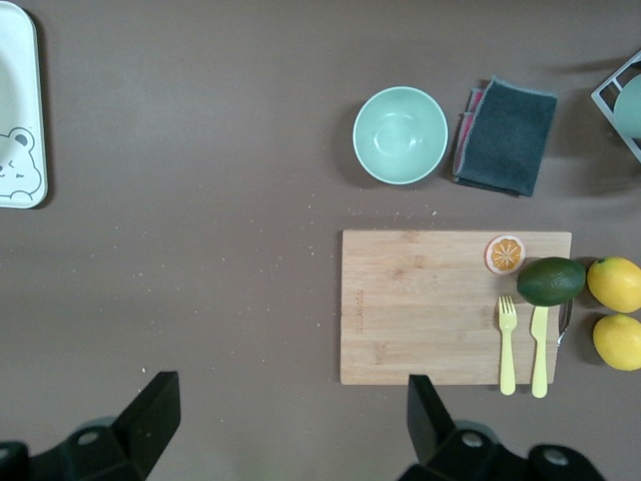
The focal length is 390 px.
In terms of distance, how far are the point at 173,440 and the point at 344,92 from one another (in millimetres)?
599

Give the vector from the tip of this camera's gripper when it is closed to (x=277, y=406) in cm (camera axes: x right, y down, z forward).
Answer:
(-6.1, 20.1, 44.9)

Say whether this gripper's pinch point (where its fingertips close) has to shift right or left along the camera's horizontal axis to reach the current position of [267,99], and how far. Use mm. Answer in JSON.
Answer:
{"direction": "left", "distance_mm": 65}

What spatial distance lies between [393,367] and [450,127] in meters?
0.359

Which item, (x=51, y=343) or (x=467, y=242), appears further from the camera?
(x=51, y=343)

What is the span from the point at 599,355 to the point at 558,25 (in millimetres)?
486

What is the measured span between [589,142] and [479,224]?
18.9 centimetres

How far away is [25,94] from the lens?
1.714ft

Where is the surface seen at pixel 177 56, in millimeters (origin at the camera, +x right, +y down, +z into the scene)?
(-196, -251, 520)

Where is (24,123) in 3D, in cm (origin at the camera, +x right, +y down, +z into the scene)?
(-41.2, -16.4, 53.0)

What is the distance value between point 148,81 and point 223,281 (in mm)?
296

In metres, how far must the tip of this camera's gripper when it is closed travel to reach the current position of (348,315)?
0.412

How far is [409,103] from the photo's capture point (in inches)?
19.48

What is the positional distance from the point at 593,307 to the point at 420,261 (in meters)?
0.283

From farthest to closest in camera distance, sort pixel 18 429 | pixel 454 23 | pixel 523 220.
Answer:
1. pixel 18 429
2. pixel 523 220
3. pixel 454 23

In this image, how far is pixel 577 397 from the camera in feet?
2.002

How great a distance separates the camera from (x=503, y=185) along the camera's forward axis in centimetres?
52.8

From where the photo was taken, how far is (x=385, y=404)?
0.612 meters

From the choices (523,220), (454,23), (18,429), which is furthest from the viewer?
(18,429)

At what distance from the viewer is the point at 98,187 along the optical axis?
0.551 meters

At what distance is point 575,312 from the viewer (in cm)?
58.5

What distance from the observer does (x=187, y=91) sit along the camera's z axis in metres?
0.528

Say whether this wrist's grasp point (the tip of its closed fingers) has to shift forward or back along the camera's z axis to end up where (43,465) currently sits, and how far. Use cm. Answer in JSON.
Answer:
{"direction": "back", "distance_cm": 6.3}

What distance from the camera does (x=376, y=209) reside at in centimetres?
55.8

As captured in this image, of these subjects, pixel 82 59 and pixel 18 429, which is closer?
pixel 82 59

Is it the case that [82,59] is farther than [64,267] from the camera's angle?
No

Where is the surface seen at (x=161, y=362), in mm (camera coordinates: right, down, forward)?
(-251, 187, 599)
